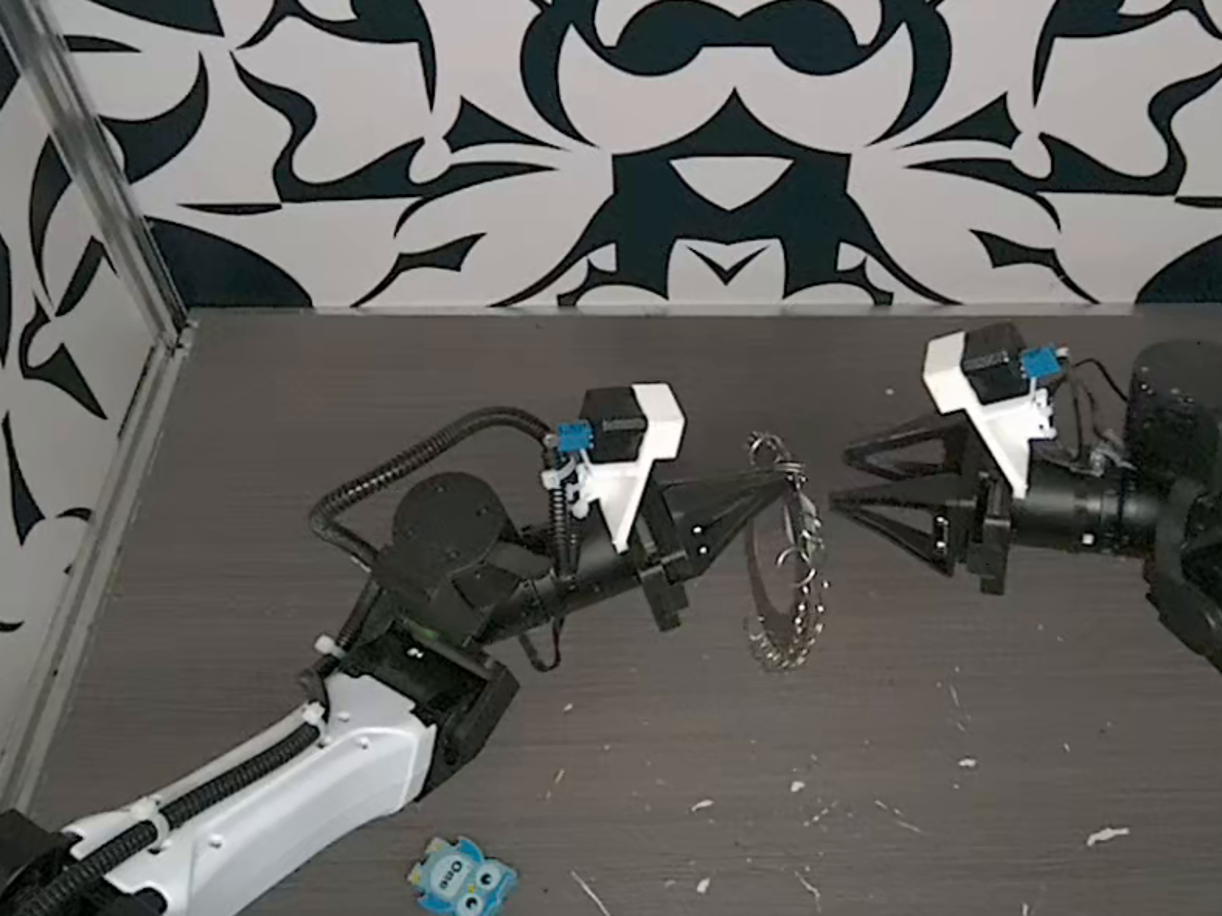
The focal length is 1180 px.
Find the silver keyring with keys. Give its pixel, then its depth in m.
(847, 668), 0.973 m
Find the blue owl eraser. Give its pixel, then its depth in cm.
(458, 879), 85.0 cm
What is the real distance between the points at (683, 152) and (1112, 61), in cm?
39.4
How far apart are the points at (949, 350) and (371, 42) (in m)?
0.653
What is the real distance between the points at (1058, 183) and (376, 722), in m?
0.880
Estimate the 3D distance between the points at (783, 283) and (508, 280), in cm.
29.1
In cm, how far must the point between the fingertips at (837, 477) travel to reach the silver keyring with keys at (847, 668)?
33.4
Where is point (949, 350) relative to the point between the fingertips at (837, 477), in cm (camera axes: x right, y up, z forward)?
4.7, 6.9, -8.0
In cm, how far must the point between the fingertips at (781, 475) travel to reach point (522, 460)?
16.9
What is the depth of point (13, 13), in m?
0.974
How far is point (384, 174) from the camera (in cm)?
113.4
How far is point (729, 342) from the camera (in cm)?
124.3
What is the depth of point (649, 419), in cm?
60.0
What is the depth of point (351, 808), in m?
0.571
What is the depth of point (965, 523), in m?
0.630
